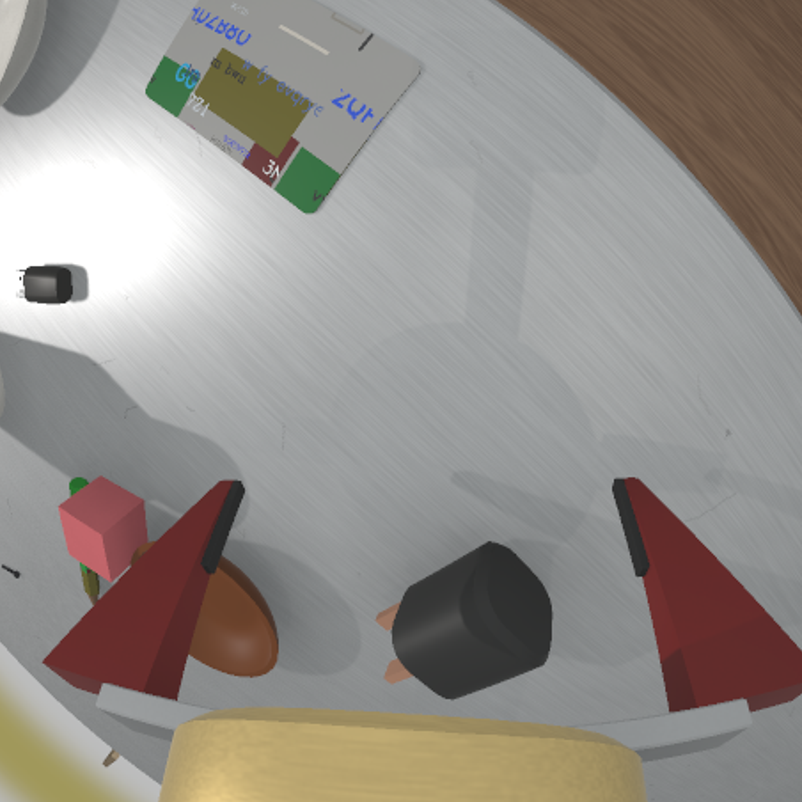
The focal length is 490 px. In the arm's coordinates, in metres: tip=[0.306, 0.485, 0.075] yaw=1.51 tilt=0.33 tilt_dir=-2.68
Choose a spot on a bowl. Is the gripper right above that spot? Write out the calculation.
Bowl: pixel (231, 623)
Going straight down, the gripper lands at: (444, 440)
Offset right in the picture ~ -0.106 m
Offset up in the picture ~ -0.101 m
Picture right, in the arm's axes = (cos(yaw), sin(yaw)) = (cos(1.51), sin(1.51)) = (0.061, 0.998)
Picture up, in the arm's axes = (-sin(yaw), cos(yaw)) = (-0.998, 0.061)
Move = offset right * picture right + offset up * picture up = -0.106 * (0.061, 0.998) + (-0.101) * (-0.998, 0.061) = (0.094, -0.112) m
Goal = tip + move = (0.306, 0.485) + (0.094, -0.112) = (0.400, 0.373) m
Length of the move = sqrt(0.094**2 + (-0.112)**2) = 0.146 m
Lined up (within 0.02 m)? 0.146 >= 0.02, so no
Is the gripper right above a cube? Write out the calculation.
Cube: pixel (103, 527)
Going straight down, the gripper lands at: (444, 440)
Offset right in the picture ~ -0.142 m
Offset up in the picture ~ -0.038 m
Picture right, in the arm's axes = (cos(yaw), sin(yaw)) = (cos(1.51), sin(1.51)) = (0.061, 0.998)
Picture up, in the arm's axes = (-sin(yaw), cos(yaw)) = (-0.998, 0.061)
Move = offset right * picture right + offset up * picture up = -0.142 * (0.061, 0.998) + (-0.038) * (-0.998, 0.061) = (0.029, -0.144) m
Goal = tip + move = (0.306, 0.485) + (0.029, -0.144) = (0.335, 0.341) m
Length of the move = sqrt(0.029**2 + (-0.144)**2) = 0.147 m
Lined up (within 0.02 m)? 0.147 >= 0.02, so no
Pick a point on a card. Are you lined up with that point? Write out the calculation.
Card: pixel (279, 82)
Going straight down, the gripper lands at: (444, 440)
Offset right in the picture ~ -0.047 m
Offset up in the picture ~ 0.112 m
Picture right, in the arm's axes = (cos(yaw), sin(yaw)) = (cos(1.51), sin(1.51)) = (0.061, 0.998)
Picture up, in the arm's axes = (-sin(yaw), cos(yaw)) = (-0.998, 0.061)
Move = offset right * picture right + offset up * picture up = -0.047 * (0.061, 0.998) + 0.112 * (-0.998, 0.061) = (-0.115, -0.040) m
Goal = tip + move = (0.306, 0.485) + (-0.115, -0.040) = (0.191, 0.445) m
Length of the move = sqrt((-0.115)**2 + (-0.040)**2) = 0.122 m
Lined up (within 0.02 m)? 0.122 >= 0.02, so no
